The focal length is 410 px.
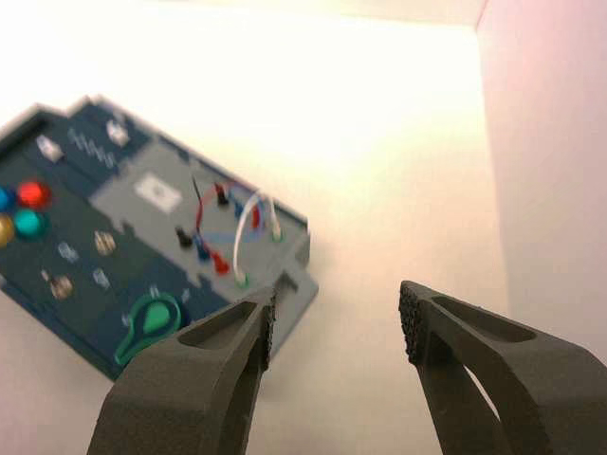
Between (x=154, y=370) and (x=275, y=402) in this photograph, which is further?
(x=275, y=402)

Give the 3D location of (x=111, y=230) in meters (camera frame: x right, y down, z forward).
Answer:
(-0.191, 0.003, 0.407)

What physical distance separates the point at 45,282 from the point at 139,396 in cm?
37.8

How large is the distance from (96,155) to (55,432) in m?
0.287

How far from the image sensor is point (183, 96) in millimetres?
599

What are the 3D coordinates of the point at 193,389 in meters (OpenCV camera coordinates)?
(-0.020, 0.029, 0.072)

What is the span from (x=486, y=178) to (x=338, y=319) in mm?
282

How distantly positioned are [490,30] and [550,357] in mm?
656

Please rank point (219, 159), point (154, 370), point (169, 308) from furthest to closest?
point (219, 159)
point (169, 308)
point (154, 370)

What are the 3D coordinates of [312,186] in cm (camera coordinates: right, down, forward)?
(1.2, -5.4, 53.1)

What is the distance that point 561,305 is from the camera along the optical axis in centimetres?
37.7

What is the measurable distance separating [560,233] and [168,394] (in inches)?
16.53

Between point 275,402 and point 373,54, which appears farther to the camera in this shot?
point 373,54

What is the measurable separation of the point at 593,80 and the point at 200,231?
1.304 ft

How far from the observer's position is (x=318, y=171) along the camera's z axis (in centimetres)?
54.2

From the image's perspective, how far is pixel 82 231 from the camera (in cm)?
40.6

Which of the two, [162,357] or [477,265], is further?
[477,265]

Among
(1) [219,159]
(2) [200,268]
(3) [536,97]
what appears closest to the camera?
(2) [200,268]

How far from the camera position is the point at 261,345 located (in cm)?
12.1

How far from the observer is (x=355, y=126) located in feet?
1.888

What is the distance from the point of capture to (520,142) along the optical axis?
47.8cm

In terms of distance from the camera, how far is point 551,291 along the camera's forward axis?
393 millimetres

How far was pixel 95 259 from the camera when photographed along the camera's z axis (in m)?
0.394
